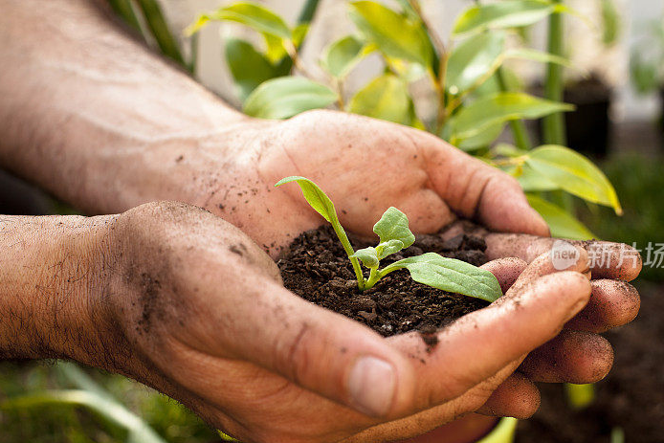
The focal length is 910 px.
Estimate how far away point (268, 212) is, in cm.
55.6
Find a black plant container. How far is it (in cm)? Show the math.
Location: (584, 117)
Edge pixels: (584, 79), (585, 153)
Apparent size = √((585 - 584)² + (153 - 79)²) = 74 px
True size ≈ 11.0 cm
Depth = focal length · true size / apparent size = 910 · 11.0 / 74 = 135.3 cm
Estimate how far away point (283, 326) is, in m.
0.418
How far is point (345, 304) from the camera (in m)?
0.495
